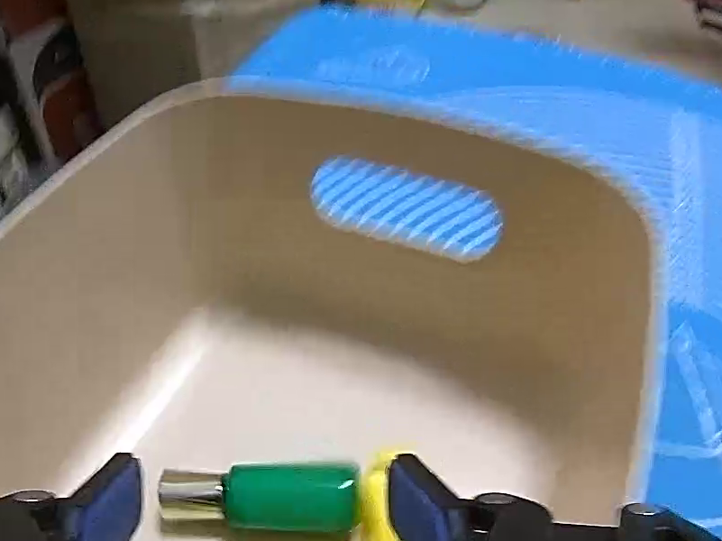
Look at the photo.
Jaw opening for the green bottle? I need it in centimetres. Digits only.
2.5

How long is the green bottle physically? I need it in centimetres. Digits only.
7.7

As seen in the photo, which lies farther from the camera: the green bottle or the beige bin?
beige bin

Tell me the distance between the beige bin at (171,305) and the green bottle at (267,497). I need it in centimetres. Digits only.
11.0

